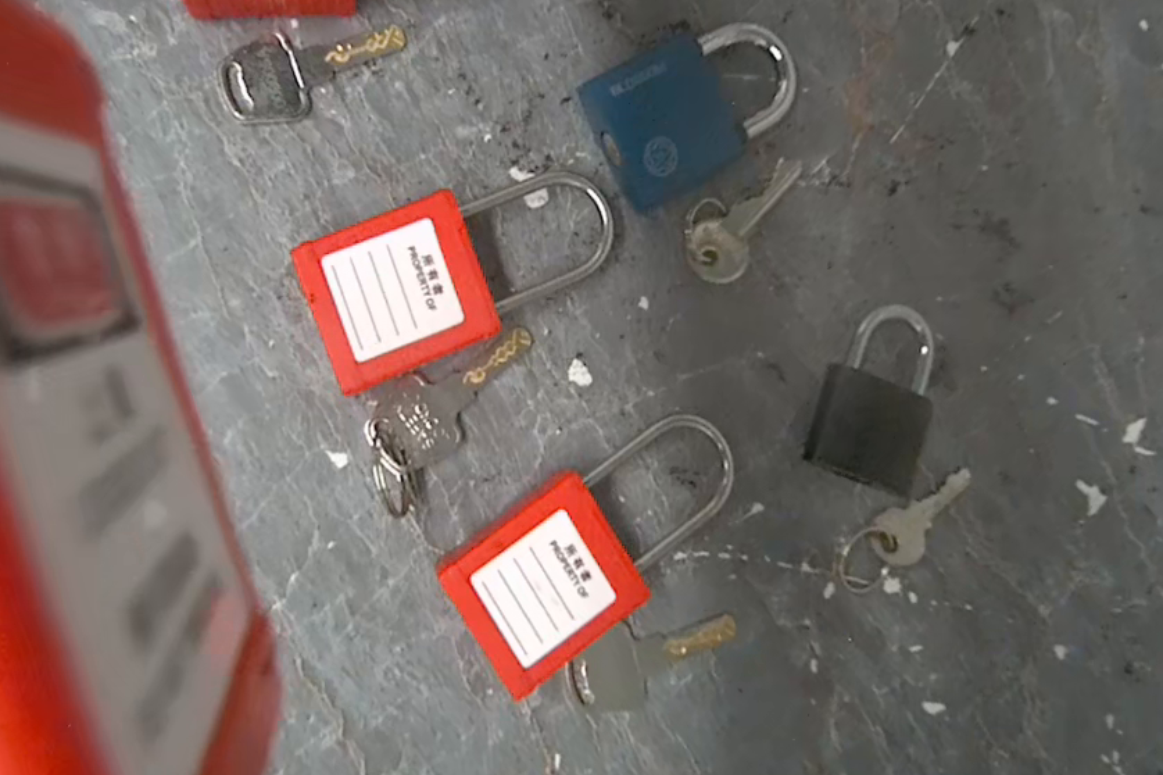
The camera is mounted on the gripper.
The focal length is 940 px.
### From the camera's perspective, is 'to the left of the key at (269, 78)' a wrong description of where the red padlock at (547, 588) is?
yes

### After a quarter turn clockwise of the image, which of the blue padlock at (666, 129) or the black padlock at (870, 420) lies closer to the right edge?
the blue padlock

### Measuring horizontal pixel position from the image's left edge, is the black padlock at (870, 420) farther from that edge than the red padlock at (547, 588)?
yes

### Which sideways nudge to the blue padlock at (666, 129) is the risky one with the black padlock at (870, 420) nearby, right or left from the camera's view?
right

